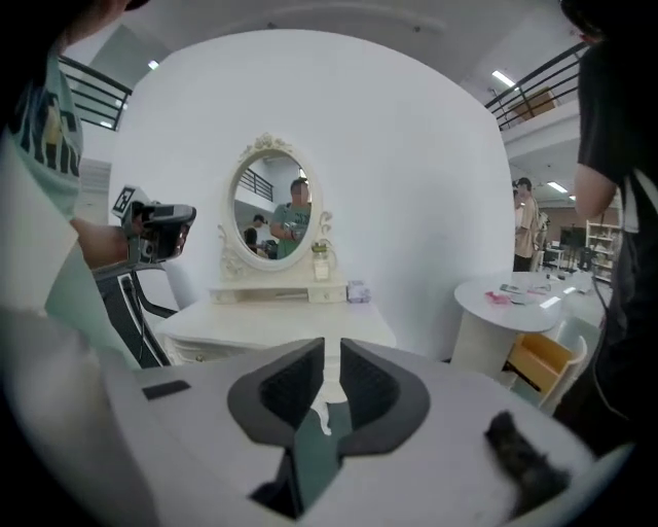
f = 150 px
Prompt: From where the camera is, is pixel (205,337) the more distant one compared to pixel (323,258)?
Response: No.

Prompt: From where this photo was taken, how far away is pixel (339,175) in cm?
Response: Approx. 71.0 cm.

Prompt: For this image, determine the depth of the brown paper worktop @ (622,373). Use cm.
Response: The camera can't see the brown paper worktop from here.

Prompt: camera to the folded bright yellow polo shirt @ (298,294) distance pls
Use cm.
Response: I don't see a folded bright yellow polo shirt.

